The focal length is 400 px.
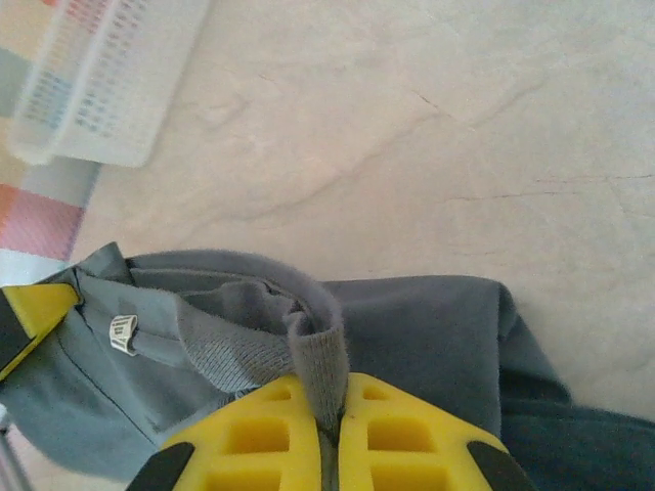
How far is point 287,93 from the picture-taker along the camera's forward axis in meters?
0.351

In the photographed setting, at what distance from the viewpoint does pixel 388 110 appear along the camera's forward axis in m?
0.275

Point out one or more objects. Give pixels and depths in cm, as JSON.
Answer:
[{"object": "label", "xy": [123, 332], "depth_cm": 18.8}, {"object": "basket", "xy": [107, 77], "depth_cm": 40.1}]

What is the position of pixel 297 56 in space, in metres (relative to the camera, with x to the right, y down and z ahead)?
(-0.023, -0.169, 0.356)

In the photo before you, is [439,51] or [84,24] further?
[84,24]

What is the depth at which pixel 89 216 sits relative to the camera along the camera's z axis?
56.6cm

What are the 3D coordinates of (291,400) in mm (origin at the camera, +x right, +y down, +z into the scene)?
(-6, 30, 79)

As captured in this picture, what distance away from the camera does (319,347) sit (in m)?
0.075

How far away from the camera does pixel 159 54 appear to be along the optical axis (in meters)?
0.449

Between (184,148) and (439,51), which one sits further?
(184,148)

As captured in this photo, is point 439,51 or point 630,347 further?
point 439,51

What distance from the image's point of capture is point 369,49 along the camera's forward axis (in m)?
0.301

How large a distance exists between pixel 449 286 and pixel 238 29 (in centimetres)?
38.3

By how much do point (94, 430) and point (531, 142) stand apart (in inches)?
11.34

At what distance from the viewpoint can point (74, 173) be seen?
61.9cm

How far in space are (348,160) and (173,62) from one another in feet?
1.010

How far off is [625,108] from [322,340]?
19.8 cm

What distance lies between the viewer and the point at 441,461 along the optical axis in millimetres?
58
